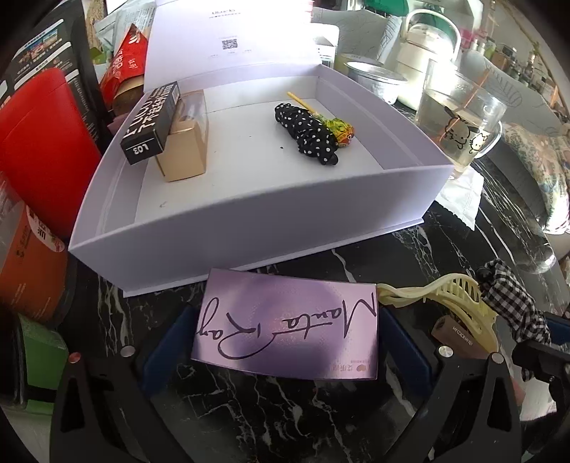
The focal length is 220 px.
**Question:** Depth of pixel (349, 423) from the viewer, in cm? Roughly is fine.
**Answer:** 8 cm.

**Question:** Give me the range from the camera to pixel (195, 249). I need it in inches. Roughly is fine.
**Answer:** 4 in.

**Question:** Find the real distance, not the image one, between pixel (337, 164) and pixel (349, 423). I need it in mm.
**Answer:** 185 mm.

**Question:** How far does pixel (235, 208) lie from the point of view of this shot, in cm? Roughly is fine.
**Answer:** 8 cm.

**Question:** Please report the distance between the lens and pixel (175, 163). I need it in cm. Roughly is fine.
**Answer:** 15 cm.

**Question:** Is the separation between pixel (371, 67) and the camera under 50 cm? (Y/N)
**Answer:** Y.

